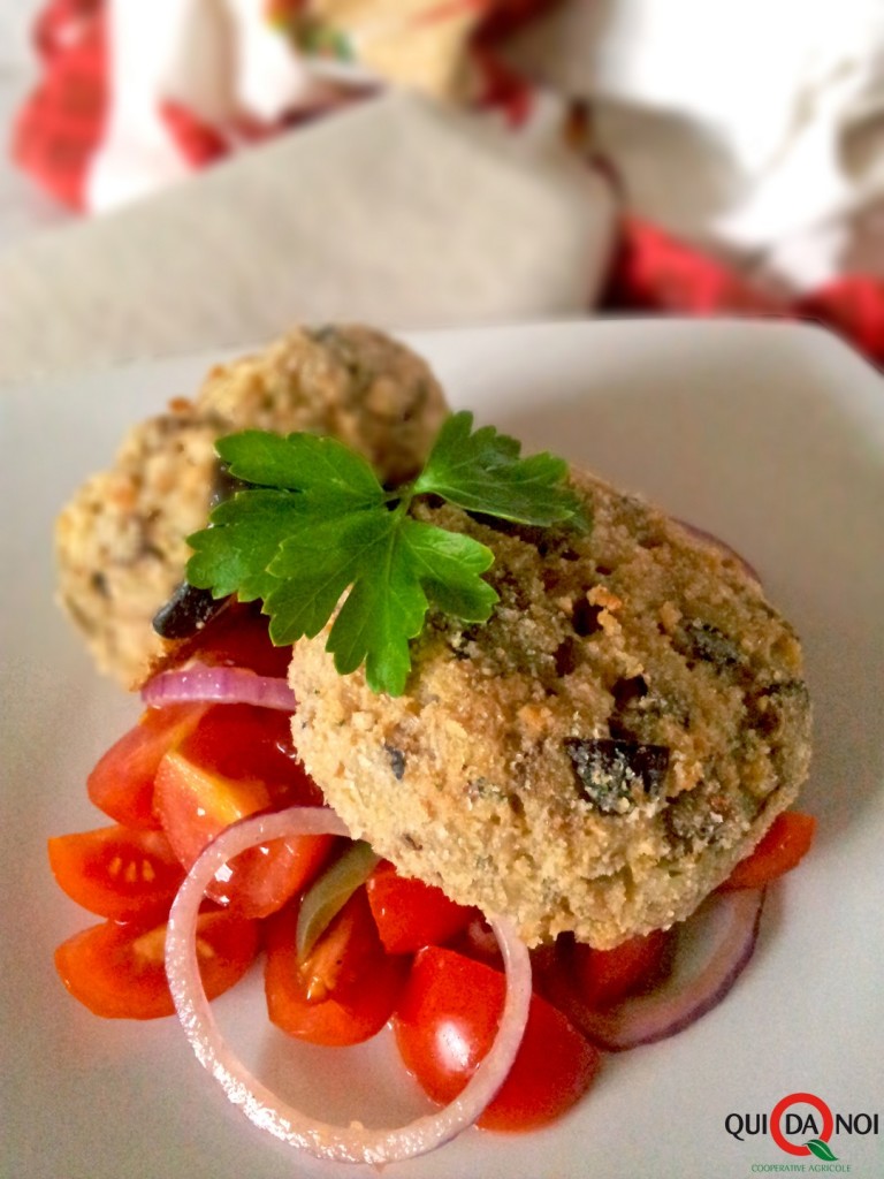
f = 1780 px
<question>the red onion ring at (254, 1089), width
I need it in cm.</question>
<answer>4.9 centimetres.</answer>
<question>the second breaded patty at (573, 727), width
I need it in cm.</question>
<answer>6.4 centimetres.</answer>
